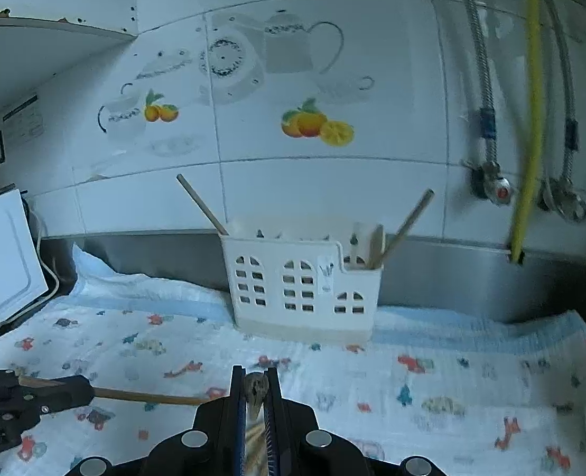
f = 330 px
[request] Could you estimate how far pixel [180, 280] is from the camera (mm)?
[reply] ~538 millimeters
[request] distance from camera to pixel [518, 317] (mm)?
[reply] ~422 millimeters
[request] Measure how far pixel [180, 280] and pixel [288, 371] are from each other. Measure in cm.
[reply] ~28.0 centimeters
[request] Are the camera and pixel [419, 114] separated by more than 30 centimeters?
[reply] yes
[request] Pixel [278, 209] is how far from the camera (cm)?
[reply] ~48.7 centimeters
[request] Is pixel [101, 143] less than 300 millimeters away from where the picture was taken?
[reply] no
